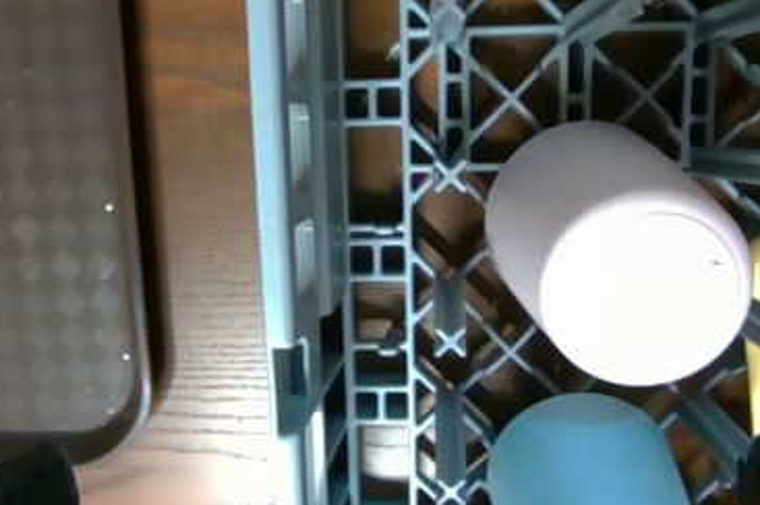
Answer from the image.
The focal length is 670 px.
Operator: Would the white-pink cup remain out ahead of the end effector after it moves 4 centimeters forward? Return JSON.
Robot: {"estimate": true}
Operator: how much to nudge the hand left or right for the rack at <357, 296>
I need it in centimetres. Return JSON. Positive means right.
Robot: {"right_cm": -1.8}
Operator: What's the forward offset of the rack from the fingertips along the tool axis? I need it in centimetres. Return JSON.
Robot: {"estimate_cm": 19.6}
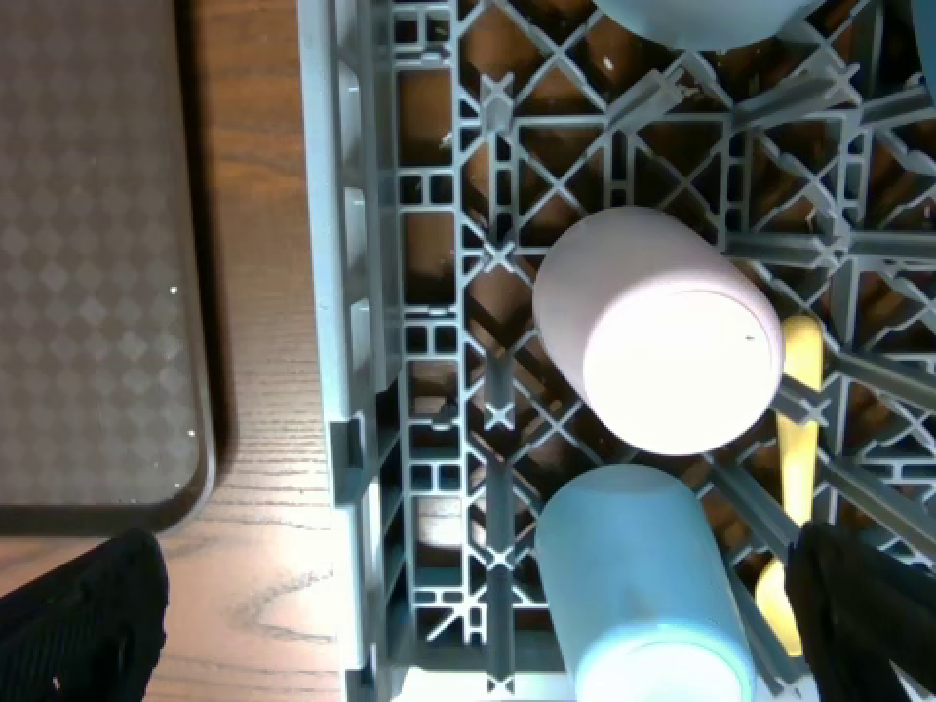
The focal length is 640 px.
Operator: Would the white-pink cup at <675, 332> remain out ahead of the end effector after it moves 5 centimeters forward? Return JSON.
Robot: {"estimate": true}
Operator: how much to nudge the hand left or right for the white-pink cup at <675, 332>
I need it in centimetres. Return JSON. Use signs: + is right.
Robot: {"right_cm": 5.8}
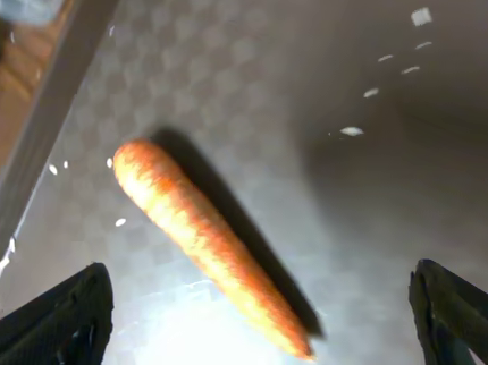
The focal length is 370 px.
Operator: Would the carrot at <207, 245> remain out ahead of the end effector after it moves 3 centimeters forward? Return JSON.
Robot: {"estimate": true}
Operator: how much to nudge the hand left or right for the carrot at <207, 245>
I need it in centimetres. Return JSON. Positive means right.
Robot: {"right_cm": -2.1}
